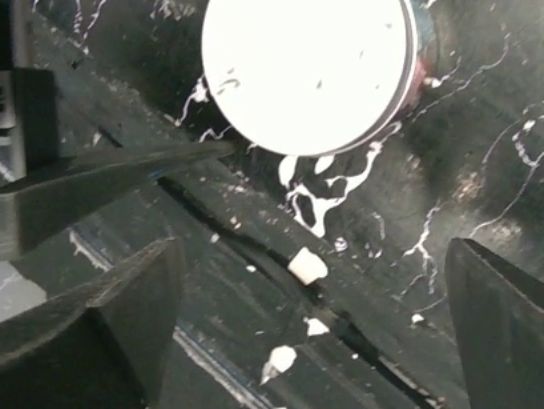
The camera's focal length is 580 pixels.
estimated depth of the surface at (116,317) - 107 mm
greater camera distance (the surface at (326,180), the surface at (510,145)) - the surface at (326,180)
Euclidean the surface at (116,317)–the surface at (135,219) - 249 mm
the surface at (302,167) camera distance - 292 mm
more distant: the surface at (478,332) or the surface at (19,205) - the surface at (19,205)
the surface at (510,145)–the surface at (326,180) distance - 89 mm
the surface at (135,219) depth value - 350 mm
